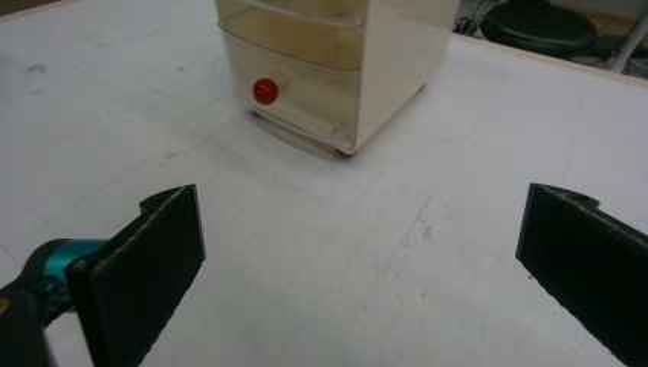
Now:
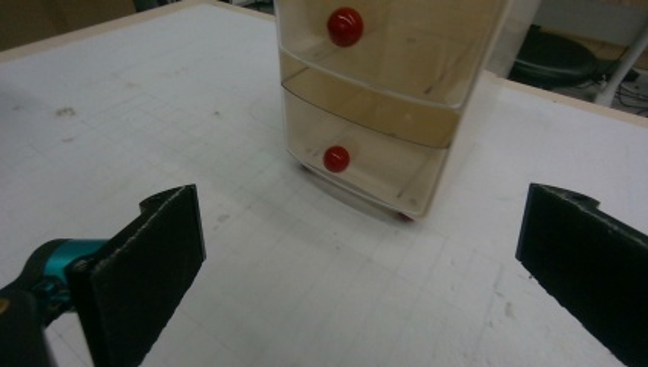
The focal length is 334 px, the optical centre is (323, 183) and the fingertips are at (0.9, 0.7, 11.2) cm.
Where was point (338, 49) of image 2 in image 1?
out of view
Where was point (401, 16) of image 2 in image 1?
out of view
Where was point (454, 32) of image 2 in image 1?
out of view
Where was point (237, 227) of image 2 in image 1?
[182, 163]
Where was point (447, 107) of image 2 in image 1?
[352, 27]
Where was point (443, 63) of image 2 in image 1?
out of view
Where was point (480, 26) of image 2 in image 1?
out of view
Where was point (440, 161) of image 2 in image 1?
[356, 84]
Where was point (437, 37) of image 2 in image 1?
out of view
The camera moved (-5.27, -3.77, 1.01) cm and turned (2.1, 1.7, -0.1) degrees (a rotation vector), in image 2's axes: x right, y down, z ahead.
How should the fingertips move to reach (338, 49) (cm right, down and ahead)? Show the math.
Match in image 1: out of view, so can't triangulate
Depth by eye: about 18.3 cm
Right of the camera = (x - centre x) * depth / focal length = (338 - 323) * 18.3 / 334 = 0.8 cm
Down from the camera = (y - centre y) * depth / focal length = (49 - 183) * 18.3 / 334 = -7.3 cm
From the fingertips = (right, down, depth) - fingertips = (0.8, -7.3, 18.3) - (0.9, 0.7, 11.2) = (-0.1, -8.0, 7.1) cm
Between the fingers? no
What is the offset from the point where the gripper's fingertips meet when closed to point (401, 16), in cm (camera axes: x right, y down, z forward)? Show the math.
Match in image 1: out of view, so can't triangulate
Depth by eye: about 15.6 cm
Right of the camera = (x - centre x) * depth / focal length = (401 - 323) * 15.6 / 334 = 3.6 cm
Down from the camera = (y - centre y) * depth / focal length = (16 - 183) * 15.6 / 334 = -7.8 cm
From the fingertips = (right, down, depth) - fingertips = (3.6, -7.8, 15.6) - (0.9, 0.7, 11.2) = (2.7, -8.5, 4.4) cm
Between the fingers? no
